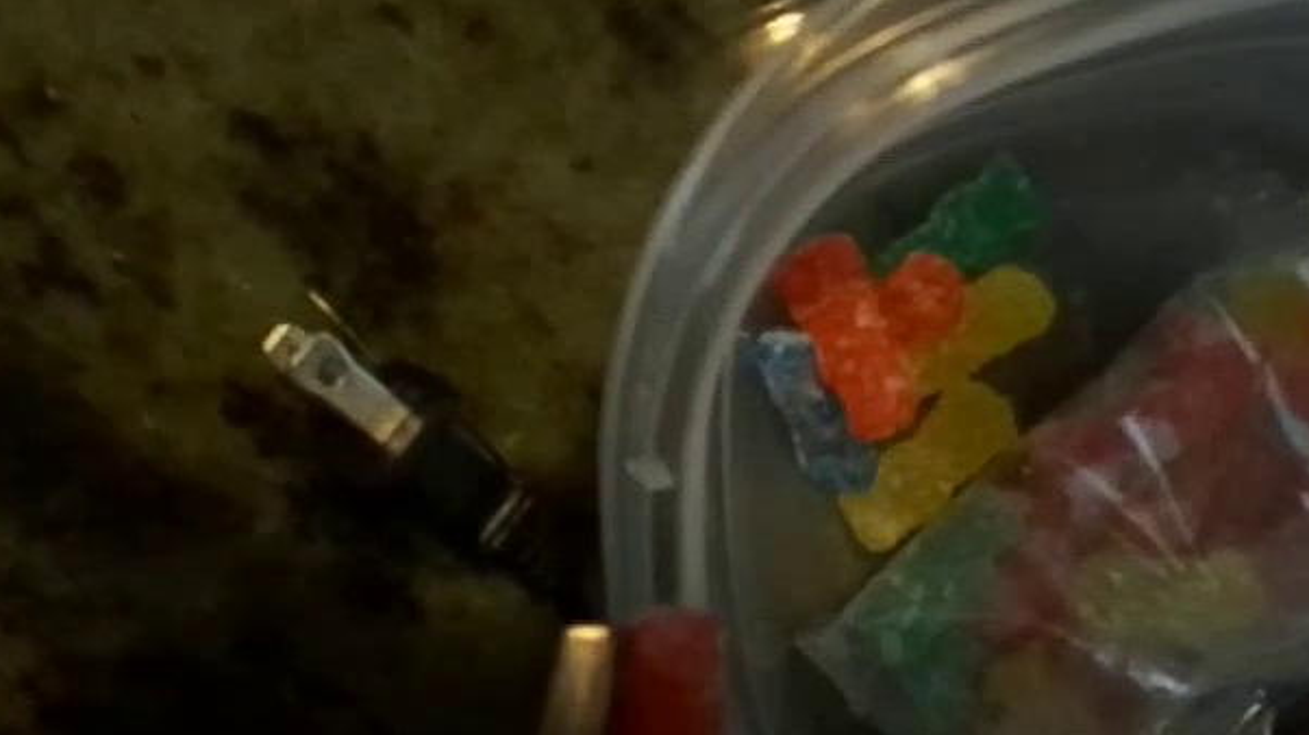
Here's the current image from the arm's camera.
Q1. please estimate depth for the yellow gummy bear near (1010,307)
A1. 23.0 cm

